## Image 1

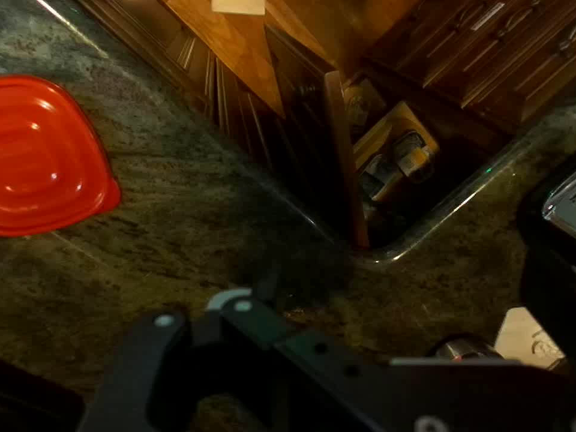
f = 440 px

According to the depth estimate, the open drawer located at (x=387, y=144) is 98.4 centimetres from the camera.
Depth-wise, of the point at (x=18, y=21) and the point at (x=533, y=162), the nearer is the point at (x=18, y=21).
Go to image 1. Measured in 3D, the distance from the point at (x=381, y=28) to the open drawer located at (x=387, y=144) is 53.3 centimetres.
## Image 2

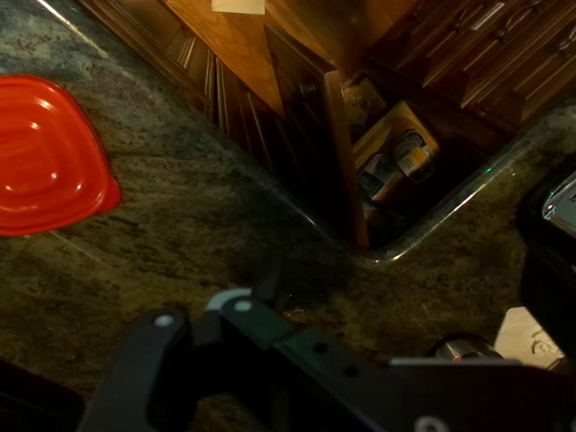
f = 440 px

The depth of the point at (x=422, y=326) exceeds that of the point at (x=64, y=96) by 22.4 centimetres.
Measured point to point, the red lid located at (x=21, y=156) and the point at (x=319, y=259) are 35.0 centimetres apart.
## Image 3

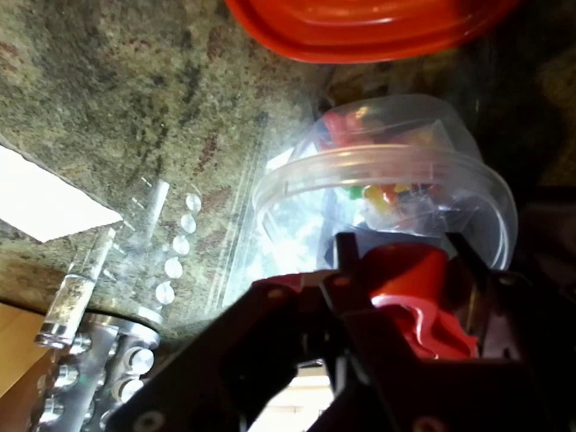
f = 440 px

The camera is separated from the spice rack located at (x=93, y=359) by 89.3 centimetres.
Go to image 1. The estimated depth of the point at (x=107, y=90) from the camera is 44.9 centimetres.
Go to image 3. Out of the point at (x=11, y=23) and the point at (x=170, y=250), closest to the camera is the point at (x=11, y=23).
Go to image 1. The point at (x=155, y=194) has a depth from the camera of 50.3 centimetres.
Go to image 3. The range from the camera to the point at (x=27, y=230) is 60.2 centimetres.
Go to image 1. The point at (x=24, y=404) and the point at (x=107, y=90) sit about 39.1 centimetres from each other.
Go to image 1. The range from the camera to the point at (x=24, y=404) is 55.2 centimetres.
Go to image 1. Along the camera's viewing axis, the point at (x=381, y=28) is 132.2 centimetres out.
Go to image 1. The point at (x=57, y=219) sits 49.3 centimetres from the camera.
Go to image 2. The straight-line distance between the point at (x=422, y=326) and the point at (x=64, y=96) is 55.7 centimetres.
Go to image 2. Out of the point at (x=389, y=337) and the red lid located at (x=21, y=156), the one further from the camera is the point at (x=389, y=337).
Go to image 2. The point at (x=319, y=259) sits 57.6 centimetres from the camera.
